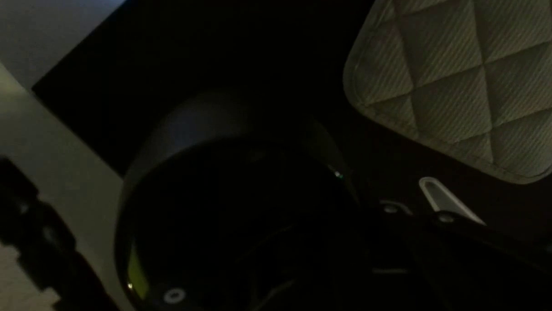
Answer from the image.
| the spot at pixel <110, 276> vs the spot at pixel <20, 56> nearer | the spot at pixel <20, 56> |
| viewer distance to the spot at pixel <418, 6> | 0.231 meters |
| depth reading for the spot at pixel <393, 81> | 0.247 meters |
